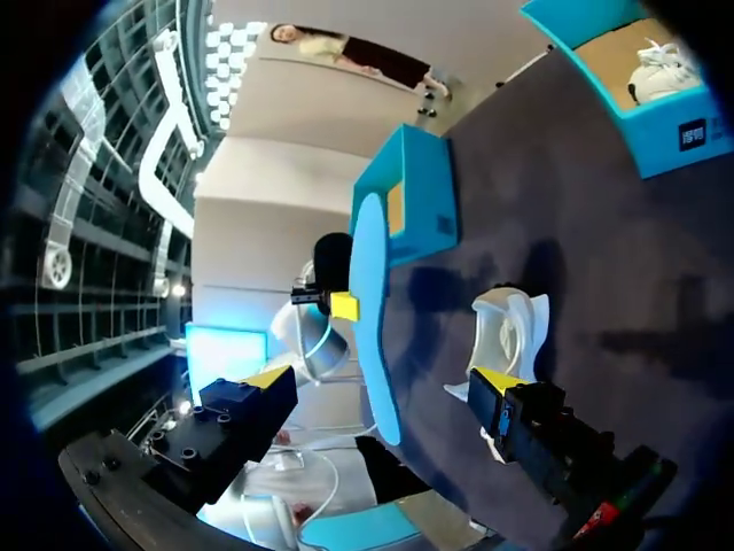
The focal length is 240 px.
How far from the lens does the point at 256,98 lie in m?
1.426

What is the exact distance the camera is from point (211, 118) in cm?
377.3

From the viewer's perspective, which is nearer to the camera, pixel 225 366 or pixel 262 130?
pixel 225 366

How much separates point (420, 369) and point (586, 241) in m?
0.495

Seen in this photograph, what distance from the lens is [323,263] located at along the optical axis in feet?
1.058

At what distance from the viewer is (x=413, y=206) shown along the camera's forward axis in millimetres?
471

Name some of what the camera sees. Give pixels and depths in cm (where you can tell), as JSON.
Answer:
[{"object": "insole", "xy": [369, 287], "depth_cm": 21.1}, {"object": "shoe", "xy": [512, 328]}]

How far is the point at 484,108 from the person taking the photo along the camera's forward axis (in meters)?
0.425

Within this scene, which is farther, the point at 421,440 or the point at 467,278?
the point at 421,440

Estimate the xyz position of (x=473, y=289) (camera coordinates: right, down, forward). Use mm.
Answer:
(182, 15, 467)

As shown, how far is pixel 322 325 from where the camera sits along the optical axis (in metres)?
0.430

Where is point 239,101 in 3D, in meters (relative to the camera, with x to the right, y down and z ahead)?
(-1.255, -1.577, 1.376)

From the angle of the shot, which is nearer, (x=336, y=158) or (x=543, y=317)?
(x=543, y=317)

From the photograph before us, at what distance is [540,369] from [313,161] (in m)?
2.107

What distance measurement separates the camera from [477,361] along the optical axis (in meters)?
0.323

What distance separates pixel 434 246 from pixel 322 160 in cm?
179.5

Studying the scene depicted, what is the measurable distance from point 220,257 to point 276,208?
592 millimetres

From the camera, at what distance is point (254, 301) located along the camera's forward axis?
1764mm
